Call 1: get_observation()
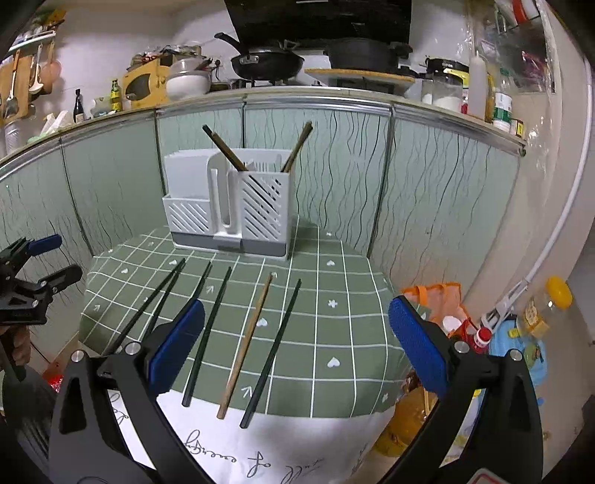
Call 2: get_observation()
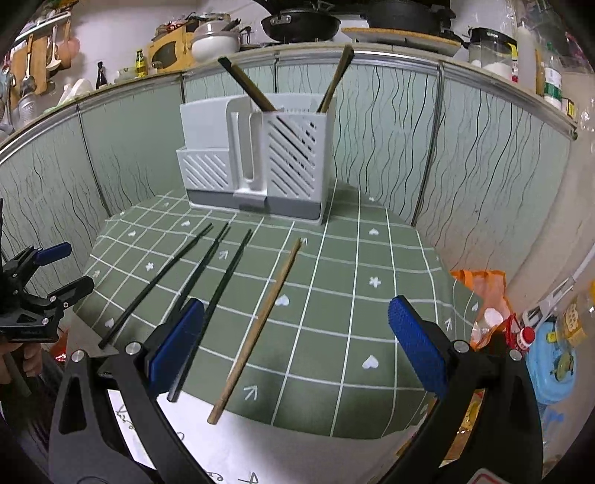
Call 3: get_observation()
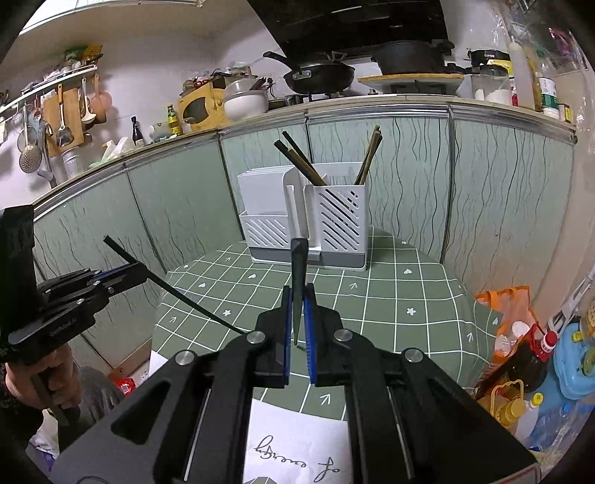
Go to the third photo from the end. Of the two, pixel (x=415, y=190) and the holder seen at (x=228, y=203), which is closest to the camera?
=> holder seen at (x=228, y=203)
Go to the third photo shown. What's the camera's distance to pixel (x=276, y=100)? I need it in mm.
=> 931
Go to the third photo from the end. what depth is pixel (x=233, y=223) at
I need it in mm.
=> 389
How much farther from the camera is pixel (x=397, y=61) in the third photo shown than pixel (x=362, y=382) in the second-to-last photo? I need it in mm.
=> 420
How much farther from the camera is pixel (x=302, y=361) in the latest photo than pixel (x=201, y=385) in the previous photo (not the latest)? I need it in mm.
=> 105
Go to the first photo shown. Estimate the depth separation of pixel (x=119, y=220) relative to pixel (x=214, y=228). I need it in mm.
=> 320
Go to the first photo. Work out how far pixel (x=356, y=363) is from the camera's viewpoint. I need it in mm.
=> 244
